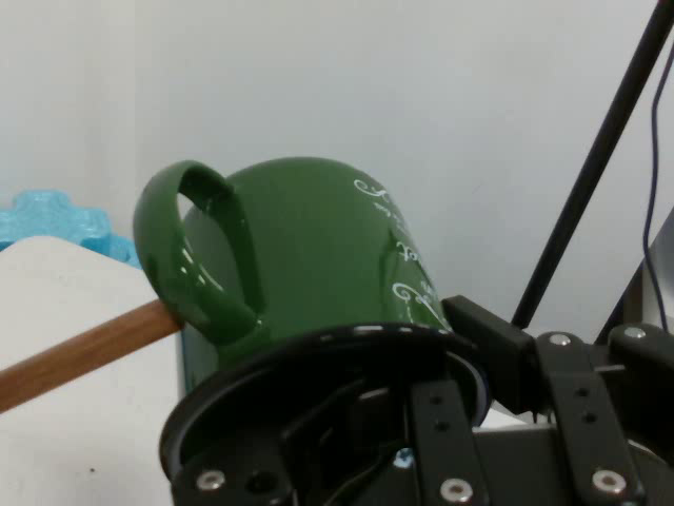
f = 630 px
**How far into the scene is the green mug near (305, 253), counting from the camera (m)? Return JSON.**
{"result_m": 0.154}

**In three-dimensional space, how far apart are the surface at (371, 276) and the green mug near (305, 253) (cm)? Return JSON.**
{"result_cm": 1.7}

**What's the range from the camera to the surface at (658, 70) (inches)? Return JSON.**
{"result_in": 30.2}

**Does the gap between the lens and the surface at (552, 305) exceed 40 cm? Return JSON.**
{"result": true}

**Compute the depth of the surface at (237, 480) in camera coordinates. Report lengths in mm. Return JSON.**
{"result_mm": 108}

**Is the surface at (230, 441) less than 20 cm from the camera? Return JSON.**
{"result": true}

